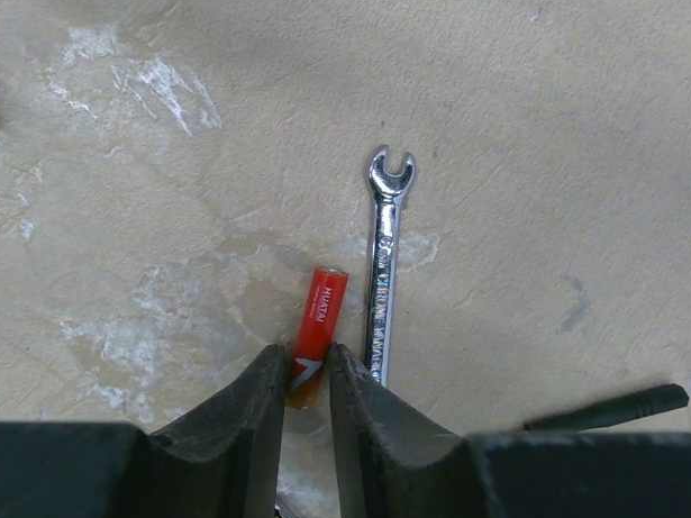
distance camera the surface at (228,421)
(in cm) Approx. 8.2cm.
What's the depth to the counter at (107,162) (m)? Approx. 0.133m.
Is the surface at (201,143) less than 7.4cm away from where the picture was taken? No.
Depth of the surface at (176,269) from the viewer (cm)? Approx. 14.1cm.
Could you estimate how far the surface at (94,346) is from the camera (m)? Approx. 0.142m.
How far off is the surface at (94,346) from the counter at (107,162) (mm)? Approx. 55mm.
